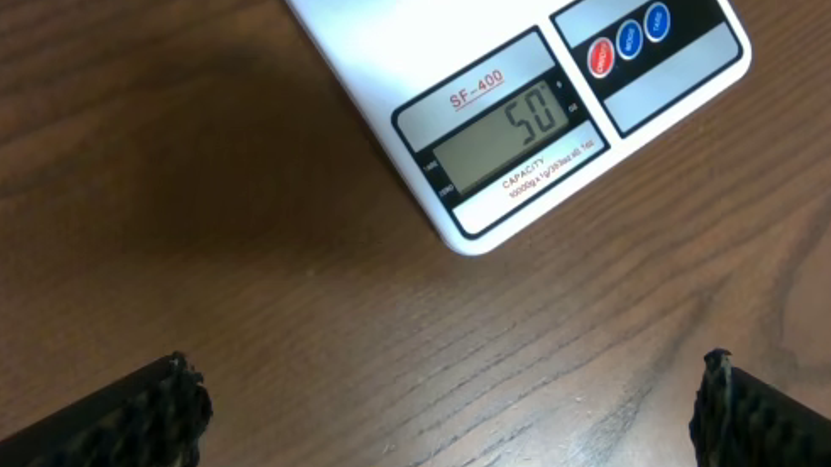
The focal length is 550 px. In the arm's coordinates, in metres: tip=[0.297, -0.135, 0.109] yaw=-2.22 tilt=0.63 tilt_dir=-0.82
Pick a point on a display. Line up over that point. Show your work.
Display: pixel (500, 132)
Spot straight below the gripper: (414, 340)
Gap right in the image: about 0.030 m
Gap up in the image: about 0.077 m
Image right, in the arm's axes = (cos(yaw), sin(yaw)) = (cos(-2.22), sin(-2.22)) = (-0.605, -0.797)
Image up, in the arm's axes = (-sin(yaw), cos(yaw)) = (0.797, -0.605)
Move = gap right * image right + gap up * image up = 0.030 * (-0.605, -0.797) + 0.077 * (0.797, -0.605) = (0.043, -0.070) m
Goal = tip + move = (0.297, -0.135) + (0.043, -0.070) = (0.340, -0.205) m
Distance to move = sqrt(0.043^2 + (-0.070)^2) = 0.082 m
Lined up before the move (within 0.02 m)? 0.082 >= 0.02, so no
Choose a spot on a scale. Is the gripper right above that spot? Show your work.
Scale: pixel (415, 34)
Spot straight below the gripper: (414, 340)
Gap right in the image: about -0.002 m
Gap up in the image: about 0.110 m
Image right, in the arm's axes = (cos(yaw), sin(yaw)) = (cos(-2.22), sin(-2.22)) = (-0.605, -0.797)
Image up, in the arm's axes = (-sin(yaw), cos(yaw)) = (0.797, -0.605)
Move = gap right * image right + gap up * image up = -0.002 * (-0.605, -0.797) + 0.110 * (0.797, -0.605) = (0.089, -0.065) m
Goal = tip + move = (0.297, -0.135) + (0.089, -0.065) = (0.386, -0.200) m
Distance to move = sqrt(0.089^2 + (-0.065)^2) = 0.110 m
Lined up (within 0.02 m)? 0.110 >= 0.02, so no
